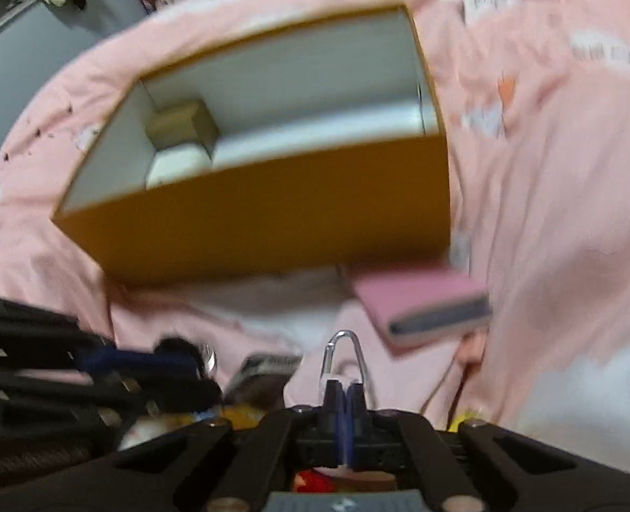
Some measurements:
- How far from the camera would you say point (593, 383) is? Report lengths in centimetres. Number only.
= 13.4
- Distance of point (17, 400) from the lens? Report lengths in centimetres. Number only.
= 9.2
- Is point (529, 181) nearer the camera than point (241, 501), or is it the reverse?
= point (241, 501)
